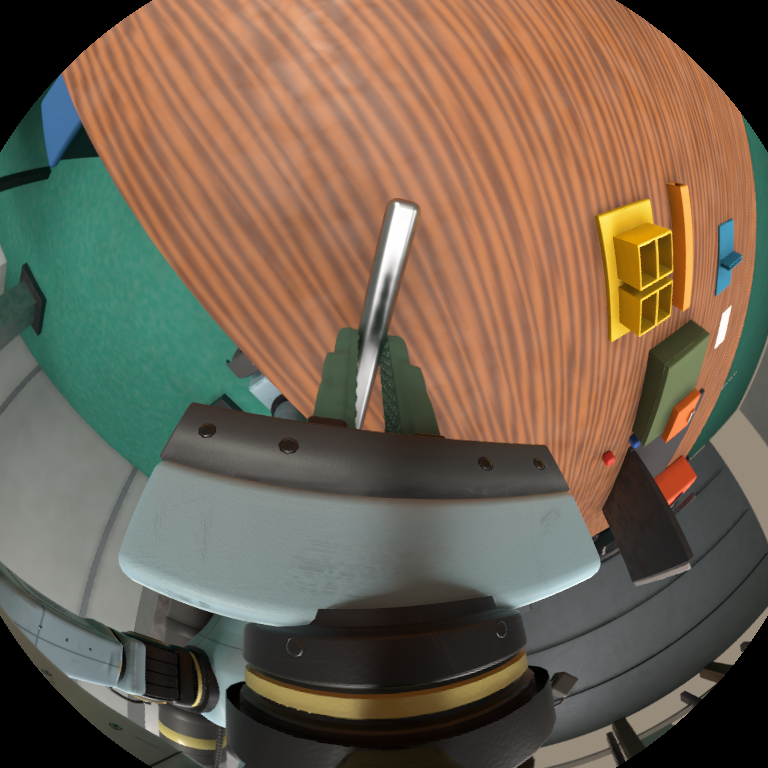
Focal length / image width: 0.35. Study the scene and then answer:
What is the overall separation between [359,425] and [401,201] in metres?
0.137

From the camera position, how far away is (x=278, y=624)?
0.095ft

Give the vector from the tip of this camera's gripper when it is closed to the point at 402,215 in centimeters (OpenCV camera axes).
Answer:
(1.6, -5.4, -4.7)

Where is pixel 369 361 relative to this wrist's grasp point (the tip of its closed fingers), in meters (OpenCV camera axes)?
(0.000, 0.008, -0.001)

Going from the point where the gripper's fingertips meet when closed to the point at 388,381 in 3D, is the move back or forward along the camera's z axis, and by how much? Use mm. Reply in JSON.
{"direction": "back", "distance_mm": 29}

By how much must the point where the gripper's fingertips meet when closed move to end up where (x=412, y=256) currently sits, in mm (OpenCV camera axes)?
(31, -82, 51)

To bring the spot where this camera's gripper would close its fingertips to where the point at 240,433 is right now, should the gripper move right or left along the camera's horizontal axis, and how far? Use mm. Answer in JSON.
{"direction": "left", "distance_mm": 25}

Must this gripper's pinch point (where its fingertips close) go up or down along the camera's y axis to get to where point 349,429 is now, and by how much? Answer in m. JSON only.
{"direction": "down", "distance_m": 0.032}

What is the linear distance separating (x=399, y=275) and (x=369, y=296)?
1.8 cm

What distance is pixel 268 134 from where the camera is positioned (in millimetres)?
129

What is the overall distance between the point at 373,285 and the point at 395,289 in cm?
1.1

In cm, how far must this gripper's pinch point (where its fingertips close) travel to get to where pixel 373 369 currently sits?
1.3

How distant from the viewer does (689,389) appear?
0.266 metres

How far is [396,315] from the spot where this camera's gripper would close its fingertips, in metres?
0.093

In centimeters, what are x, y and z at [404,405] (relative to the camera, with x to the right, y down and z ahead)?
(0.8, 0.8, 10.1)

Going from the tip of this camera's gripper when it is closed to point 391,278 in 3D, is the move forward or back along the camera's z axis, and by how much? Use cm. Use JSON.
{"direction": "back", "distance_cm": 2.9}

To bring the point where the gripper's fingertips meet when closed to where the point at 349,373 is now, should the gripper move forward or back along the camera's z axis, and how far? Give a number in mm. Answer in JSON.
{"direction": "back", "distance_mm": 42}

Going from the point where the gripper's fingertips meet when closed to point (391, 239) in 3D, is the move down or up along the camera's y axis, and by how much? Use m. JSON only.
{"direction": "up", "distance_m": 0.045}

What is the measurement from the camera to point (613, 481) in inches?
21.12

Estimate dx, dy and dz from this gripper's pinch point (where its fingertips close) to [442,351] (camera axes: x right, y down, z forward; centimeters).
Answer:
(6.5, -1.1, 10.7)
